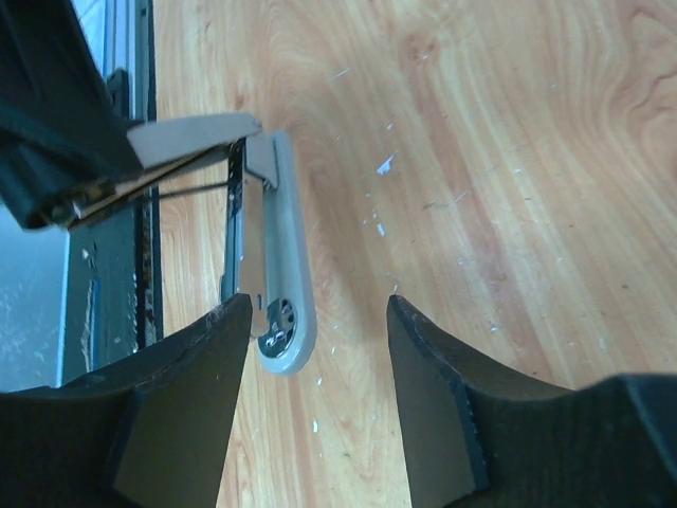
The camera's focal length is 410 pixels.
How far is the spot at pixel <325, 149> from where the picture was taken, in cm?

29.7 cm.

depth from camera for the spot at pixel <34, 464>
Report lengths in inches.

It's 1.9 in away.

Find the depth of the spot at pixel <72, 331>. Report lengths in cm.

Its depth is about 41.6 cm.

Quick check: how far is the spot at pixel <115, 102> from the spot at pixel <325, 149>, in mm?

That's roughly 326 mm.

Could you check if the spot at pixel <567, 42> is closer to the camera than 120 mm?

no

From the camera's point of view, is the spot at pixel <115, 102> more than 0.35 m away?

yes

